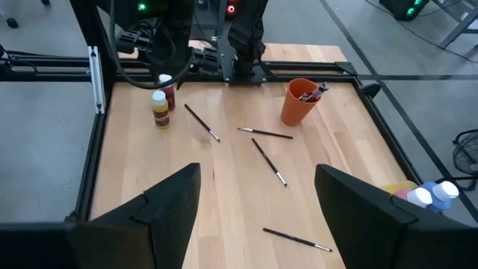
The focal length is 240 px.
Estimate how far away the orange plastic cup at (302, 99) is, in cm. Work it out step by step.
Real size ≈ 11.7 cm
Opposite edges: (296, 125), (307, 79)
Apparent size = √((307 − 296)² + (125 − 79)²) = 47 px
Depth = focal length × real size / apparent size = 240 × 11.7 / 47 = 59.7 cm
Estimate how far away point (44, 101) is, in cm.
154.1
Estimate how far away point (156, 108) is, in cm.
52.1
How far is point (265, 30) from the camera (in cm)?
244.6
